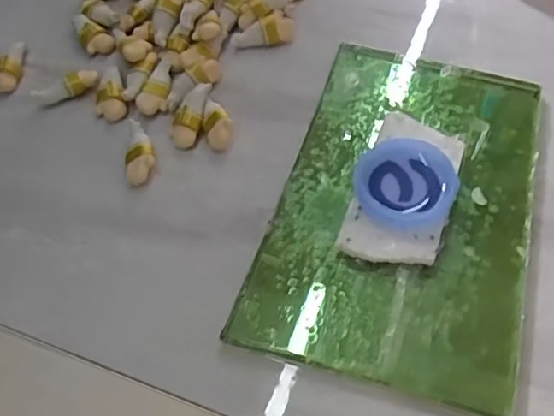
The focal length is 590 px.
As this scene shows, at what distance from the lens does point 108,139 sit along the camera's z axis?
0.611 ft

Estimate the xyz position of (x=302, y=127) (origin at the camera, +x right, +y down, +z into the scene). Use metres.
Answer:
(0.008, -0.025, 0.184)

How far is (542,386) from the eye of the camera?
0.453ft

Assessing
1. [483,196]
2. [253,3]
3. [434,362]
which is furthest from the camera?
[253,3]

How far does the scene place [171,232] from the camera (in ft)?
0.55

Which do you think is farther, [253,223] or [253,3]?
[253,3]

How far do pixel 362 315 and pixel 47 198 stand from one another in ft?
0.32

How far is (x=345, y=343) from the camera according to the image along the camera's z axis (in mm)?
142

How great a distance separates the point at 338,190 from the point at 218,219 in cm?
3.5

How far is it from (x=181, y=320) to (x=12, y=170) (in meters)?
0.07

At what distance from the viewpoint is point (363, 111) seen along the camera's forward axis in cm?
17.8

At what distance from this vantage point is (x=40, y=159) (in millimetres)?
183

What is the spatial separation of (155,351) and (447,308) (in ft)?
0.24

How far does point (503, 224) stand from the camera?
0.16 metres

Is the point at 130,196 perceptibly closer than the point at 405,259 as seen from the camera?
No

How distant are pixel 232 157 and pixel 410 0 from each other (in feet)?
0.30

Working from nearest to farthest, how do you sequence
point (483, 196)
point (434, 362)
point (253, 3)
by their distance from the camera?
point (434, 362), point (483, 196), point (253, 3)

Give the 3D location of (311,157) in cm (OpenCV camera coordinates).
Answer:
(1.0, -1.5, 17.2)

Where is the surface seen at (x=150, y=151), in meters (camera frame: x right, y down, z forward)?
(-0.037, -0.017, 0.174)

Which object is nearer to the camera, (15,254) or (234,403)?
(234,403)

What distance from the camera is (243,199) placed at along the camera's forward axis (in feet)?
0.56

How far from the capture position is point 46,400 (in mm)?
145

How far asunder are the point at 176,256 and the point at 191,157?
0.03 meters
